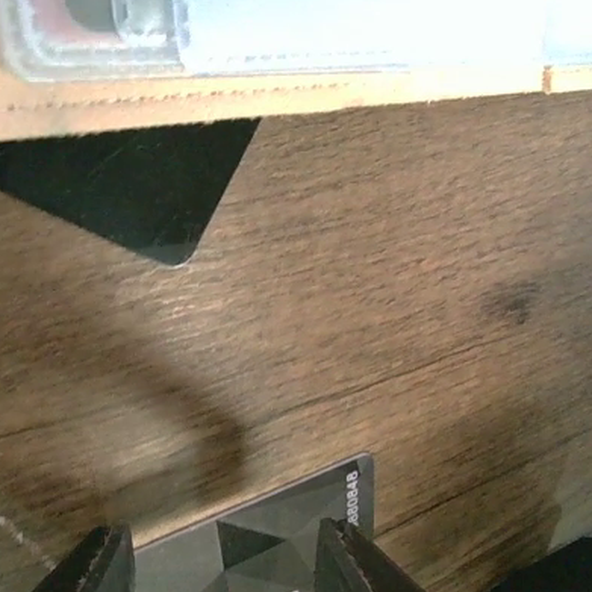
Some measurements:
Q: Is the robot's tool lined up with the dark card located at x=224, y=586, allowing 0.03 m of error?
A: yep
